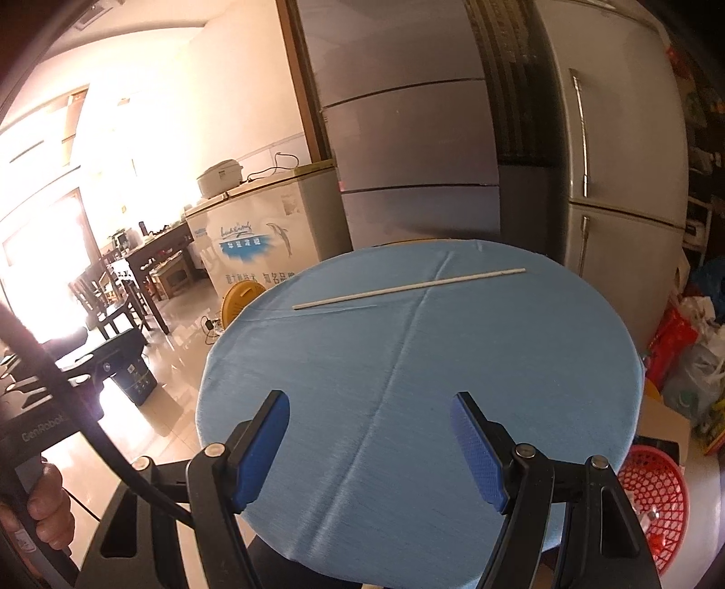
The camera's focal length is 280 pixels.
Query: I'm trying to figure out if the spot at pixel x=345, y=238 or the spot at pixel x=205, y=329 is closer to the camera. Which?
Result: The spot at pixel x=345, y=238.
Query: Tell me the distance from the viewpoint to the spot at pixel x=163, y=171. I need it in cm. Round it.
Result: ~223 centimeters.
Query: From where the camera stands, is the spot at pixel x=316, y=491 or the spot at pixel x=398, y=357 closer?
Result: The spot at pixel x=316, y=491.
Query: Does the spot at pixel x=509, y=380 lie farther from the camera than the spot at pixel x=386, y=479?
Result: Yep.
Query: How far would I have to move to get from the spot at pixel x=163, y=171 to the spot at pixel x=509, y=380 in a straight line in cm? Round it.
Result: ~359 centimeters.
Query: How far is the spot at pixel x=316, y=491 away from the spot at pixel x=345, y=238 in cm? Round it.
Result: ~128 centimeters.
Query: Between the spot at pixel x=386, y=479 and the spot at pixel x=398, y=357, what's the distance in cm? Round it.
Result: ~21 centimeters.
